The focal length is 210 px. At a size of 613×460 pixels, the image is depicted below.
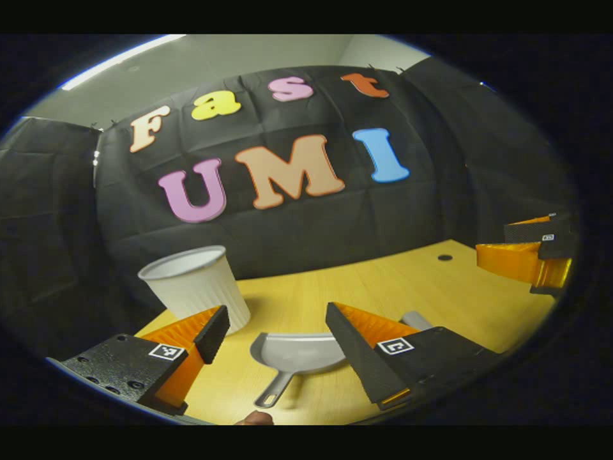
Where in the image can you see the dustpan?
[298, 352]

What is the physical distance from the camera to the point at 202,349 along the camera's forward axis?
3.22 inches

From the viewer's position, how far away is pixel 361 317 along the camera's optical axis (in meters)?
0.12

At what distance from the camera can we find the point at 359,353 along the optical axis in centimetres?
8.0

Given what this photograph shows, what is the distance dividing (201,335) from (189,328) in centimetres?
1.1

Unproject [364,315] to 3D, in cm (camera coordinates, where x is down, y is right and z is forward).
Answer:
(6.3, 4.1, 11.9)

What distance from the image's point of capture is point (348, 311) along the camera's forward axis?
0.416 ft

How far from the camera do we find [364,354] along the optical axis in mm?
75

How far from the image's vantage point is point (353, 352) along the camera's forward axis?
0.09 m

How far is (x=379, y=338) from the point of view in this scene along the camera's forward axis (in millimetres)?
91

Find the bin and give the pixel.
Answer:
(196,286)

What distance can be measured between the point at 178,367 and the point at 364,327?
101 mm

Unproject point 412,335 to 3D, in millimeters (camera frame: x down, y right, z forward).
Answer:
(57, 56, 78)

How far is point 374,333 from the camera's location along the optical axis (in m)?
0.10
